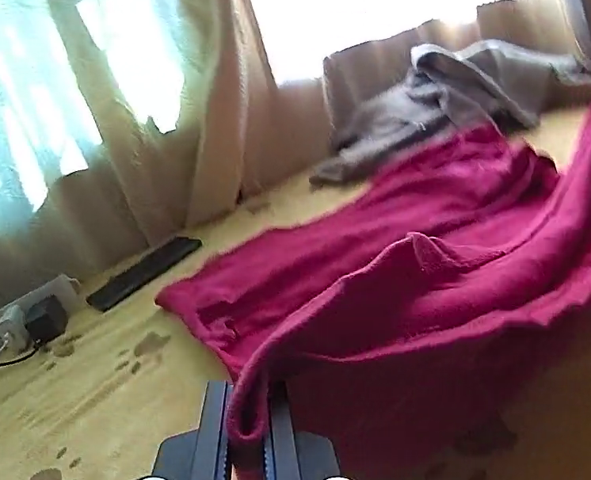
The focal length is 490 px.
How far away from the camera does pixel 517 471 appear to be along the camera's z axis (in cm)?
21.9

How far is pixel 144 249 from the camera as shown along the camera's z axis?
0.718 m

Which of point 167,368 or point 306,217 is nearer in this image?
point 167,368

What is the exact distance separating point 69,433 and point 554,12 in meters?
1.065

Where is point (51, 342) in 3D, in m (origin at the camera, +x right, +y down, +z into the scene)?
(-0.305, 0.127, 0.546)

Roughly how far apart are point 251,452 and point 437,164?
520 millimetres

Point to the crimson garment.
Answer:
(438, 280)

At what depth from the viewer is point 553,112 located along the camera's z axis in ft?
2.128

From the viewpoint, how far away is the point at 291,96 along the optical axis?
72.6 cm

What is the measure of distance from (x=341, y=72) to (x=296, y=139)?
14.4 cm

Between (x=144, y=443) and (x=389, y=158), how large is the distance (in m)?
0.471

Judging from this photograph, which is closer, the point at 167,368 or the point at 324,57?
the point at 167,368

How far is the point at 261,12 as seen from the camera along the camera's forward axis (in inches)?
26.23

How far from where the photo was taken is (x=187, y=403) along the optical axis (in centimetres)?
37.0

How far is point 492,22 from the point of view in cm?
86.8

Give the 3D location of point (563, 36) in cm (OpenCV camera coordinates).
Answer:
(55.7, -41.8, 82.9)

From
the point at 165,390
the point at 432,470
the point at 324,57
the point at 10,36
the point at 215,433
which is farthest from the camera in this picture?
the point at 324,57

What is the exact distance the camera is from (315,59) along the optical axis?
28.64 inches
